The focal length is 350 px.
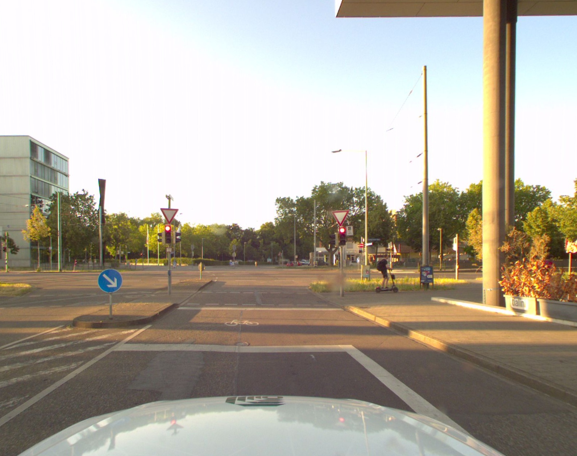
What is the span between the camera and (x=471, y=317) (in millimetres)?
9052

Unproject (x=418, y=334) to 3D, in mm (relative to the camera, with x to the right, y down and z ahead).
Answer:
(2585, 2154, 7328)

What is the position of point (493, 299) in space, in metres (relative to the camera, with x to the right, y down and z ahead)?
(6.37, 2.27, 11.73)

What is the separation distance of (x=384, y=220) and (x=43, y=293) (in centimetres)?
5442

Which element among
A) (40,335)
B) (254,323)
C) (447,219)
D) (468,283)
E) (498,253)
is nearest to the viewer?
(40,335)

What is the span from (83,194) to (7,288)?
60.0 meters

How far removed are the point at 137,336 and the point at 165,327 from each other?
1.10 meters

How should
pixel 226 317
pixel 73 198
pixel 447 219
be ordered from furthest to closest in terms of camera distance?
pixel 73 198 > pixel 447 219 > pixel 226 317

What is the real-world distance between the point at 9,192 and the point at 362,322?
267 ft

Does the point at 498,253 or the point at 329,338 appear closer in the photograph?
the point at 329,338

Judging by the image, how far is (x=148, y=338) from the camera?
21.1 ft

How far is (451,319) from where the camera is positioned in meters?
8.79

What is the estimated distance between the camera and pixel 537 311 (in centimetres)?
918

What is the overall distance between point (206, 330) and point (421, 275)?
1493 cm

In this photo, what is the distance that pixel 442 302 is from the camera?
41.8ft

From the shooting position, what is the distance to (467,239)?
13.0 meters

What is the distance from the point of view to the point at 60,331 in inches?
278

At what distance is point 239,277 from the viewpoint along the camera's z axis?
94.2ft

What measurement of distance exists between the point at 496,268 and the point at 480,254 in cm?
121

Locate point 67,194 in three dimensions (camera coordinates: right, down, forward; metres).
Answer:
(-48.89, -7.32, 73.49)

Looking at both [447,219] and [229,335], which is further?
[447,219]

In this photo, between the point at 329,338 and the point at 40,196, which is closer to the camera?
the point at 329,338

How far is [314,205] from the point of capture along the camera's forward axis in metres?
67.7
